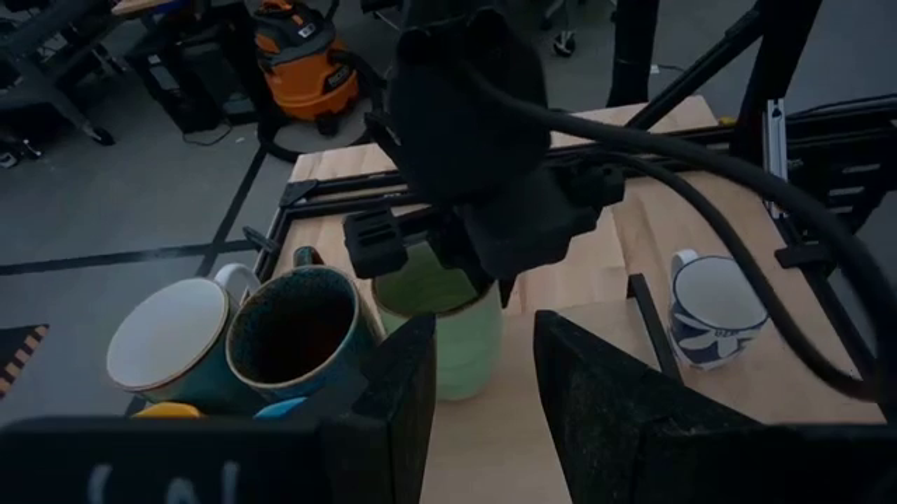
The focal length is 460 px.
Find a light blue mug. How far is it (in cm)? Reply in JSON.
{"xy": [718, 312], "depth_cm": 42.2}
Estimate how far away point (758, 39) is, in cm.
58.1
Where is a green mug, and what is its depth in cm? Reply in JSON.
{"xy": [425, 289], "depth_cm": 33.7}
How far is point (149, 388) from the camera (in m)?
0.302
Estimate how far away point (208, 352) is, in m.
0.315
